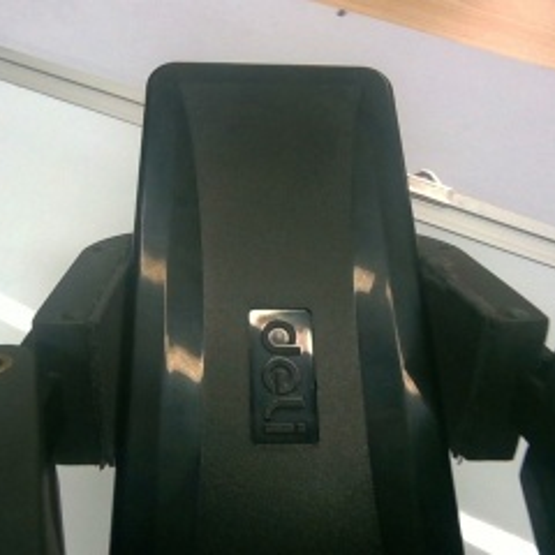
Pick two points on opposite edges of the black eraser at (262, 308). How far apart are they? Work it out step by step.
Actual size ~ 4.5 cm
Edges: (132, 308), (422, 308)
Size in the image = 422 - 132 = 290 px
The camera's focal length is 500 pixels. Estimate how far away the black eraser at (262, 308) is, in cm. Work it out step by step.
Distance from the camera = focal length * actual size / size in the image = 500 * 4.5 / 290 = 7.8 cm
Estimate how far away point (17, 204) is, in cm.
19.3
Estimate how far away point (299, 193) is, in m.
0.085
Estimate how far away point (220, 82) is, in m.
0.093
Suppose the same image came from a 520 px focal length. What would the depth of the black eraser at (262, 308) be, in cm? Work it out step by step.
Distance from the camera = focal length * actual size / size in the image = 520 * 4.5 / 290 = 8.1 cm
